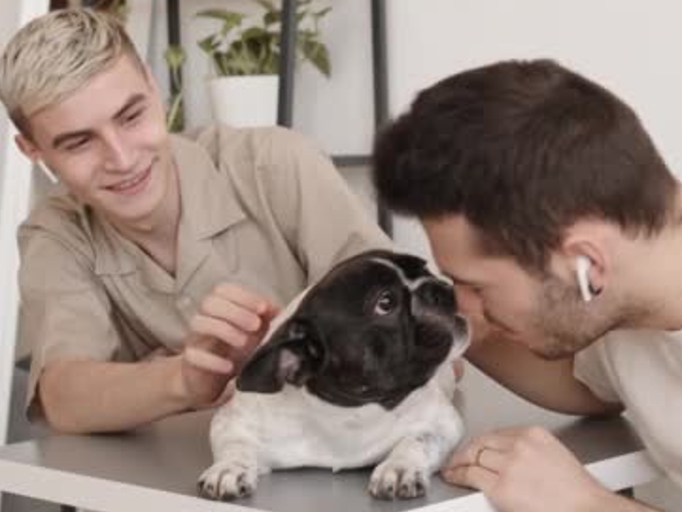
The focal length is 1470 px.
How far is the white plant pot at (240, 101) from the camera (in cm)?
281.4
